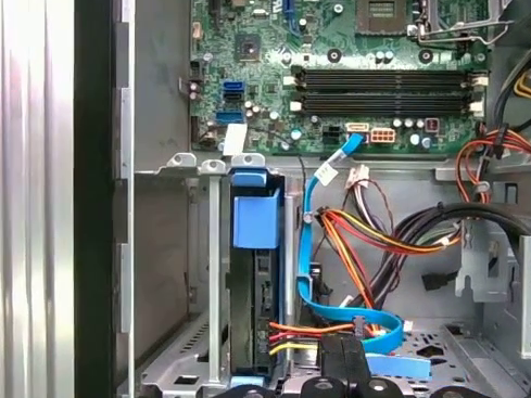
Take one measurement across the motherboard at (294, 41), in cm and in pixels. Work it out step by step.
Physical size ≈ 24.0 cm
Edge pixels: (191, 41), (485, 41)
Apparent size = 485 - 191 = 294 px
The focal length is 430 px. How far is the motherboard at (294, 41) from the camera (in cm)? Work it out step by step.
Distance = focal length × physical size / apparent size = 430 × 24.0 / 294 = 35.1 cm
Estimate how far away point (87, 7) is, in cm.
20.2
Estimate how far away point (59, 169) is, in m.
0.386
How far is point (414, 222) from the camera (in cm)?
32.3
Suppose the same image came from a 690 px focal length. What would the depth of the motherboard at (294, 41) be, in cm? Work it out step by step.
Distance = focal length × physical size / apparent size = 690 × 24.0 / 294 = 56.3 cm
